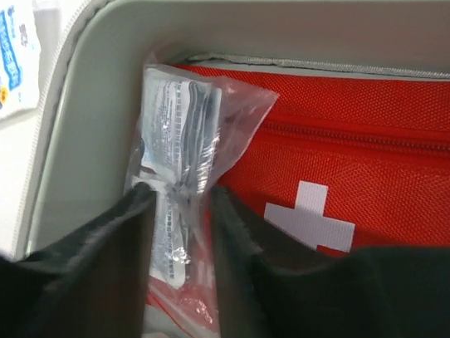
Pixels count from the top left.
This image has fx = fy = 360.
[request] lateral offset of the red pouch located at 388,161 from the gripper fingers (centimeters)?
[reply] From here, 7.7 centimeters right.
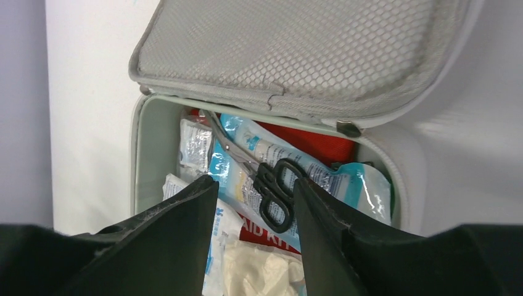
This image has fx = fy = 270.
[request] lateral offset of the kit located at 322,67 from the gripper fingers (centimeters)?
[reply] From here, 3.4 centimeters right.
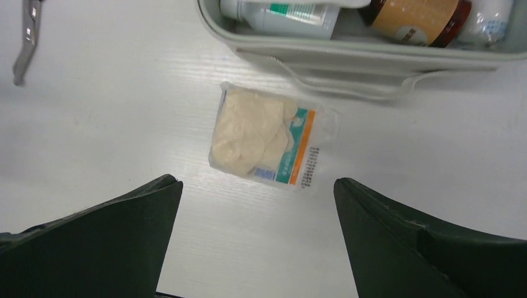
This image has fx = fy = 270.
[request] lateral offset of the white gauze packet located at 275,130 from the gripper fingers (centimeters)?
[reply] From here, 1.7 centimeters right.
